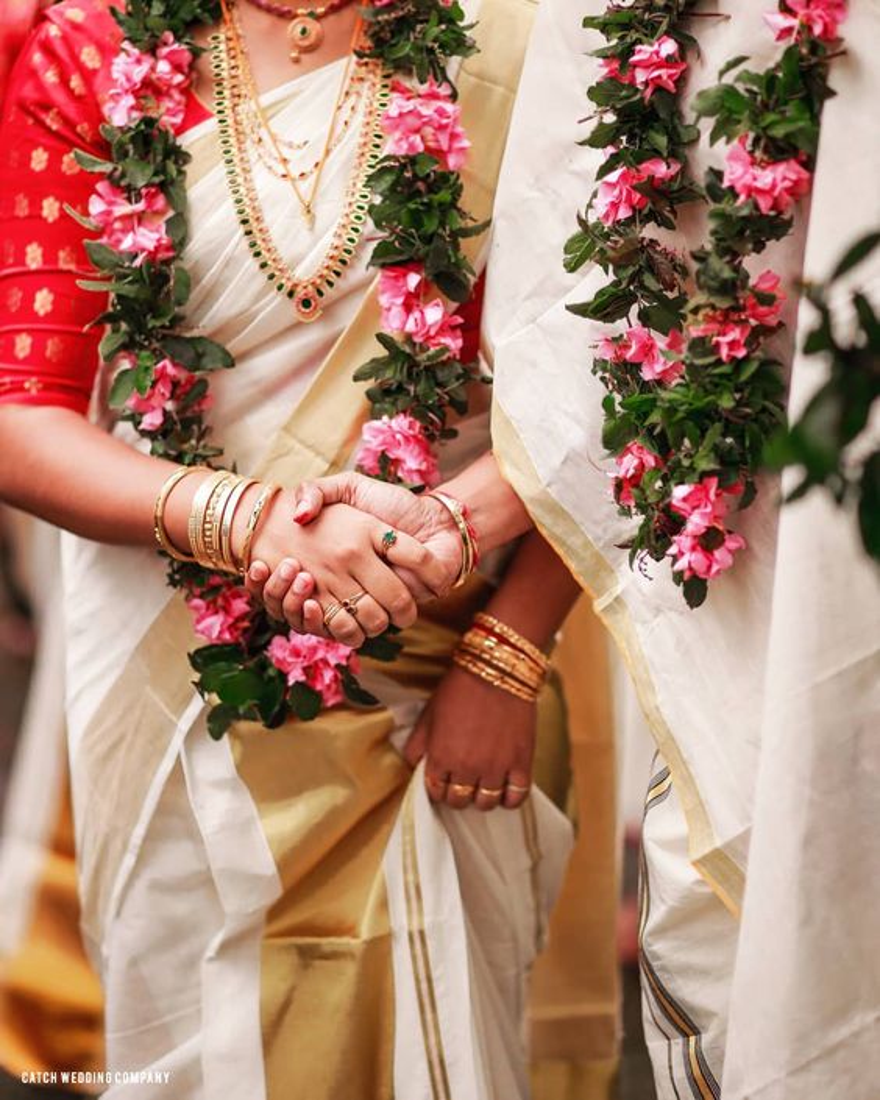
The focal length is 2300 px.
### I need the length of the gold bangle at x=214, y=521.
around 0.06 m

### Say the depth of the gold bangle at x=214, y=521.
around 1.51 m

